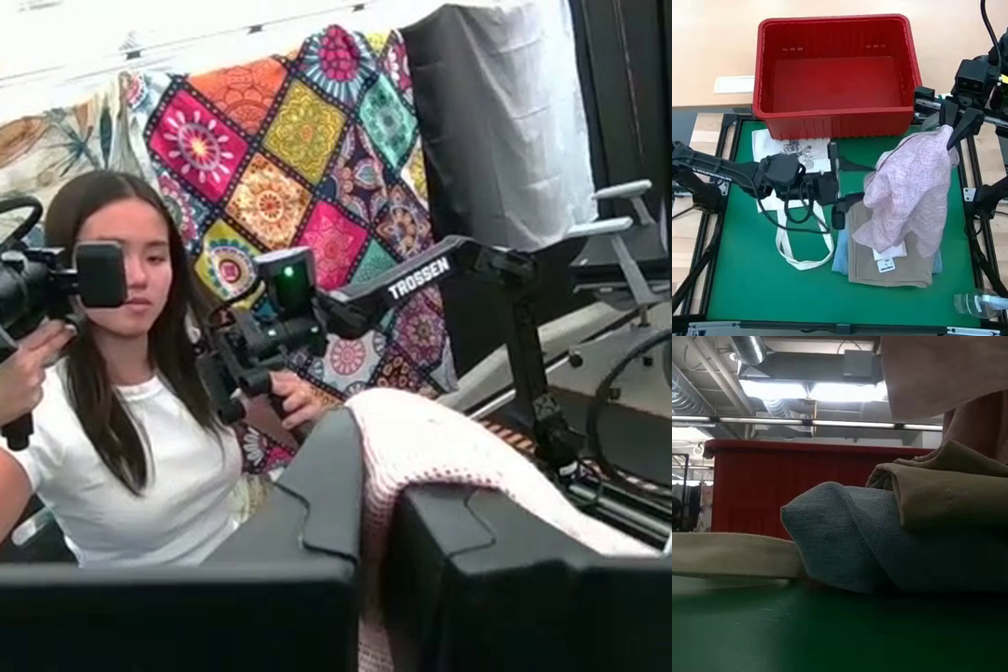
whats closer to the camera the person at (131,430) or pixel (228,68) person at (131,430)
whats closer to the camera pixel (566,271) or pixel (196,108) pixel (196,108)
whats closer to the camera pixel (206,159) or pixel (586,161) pixel (206,159)
Quick one: depth of pixel (179,116) (centimetres)? Roughly is fine. 223
For this image, determine the depth of pixel (108,123). I need it in centimetres. Roughly is fine. 214
